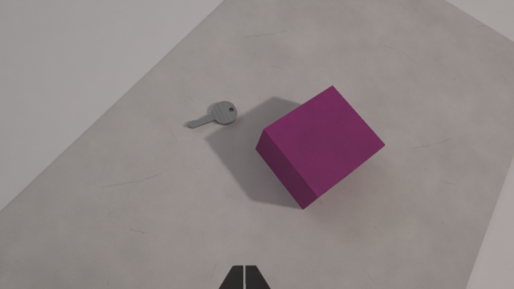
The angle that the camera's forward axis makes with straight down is 25°.
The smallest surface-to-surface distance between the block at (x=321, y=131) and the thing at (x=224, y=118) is 2.9 cm.
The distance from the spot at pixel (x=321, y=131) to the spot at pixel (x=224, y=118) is 7.9 cm.
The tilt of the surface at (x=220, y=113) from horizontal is 0°.
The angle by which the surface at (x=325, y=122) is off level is 0°.
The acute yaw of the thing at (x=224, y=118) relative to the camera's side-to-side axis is 26°.
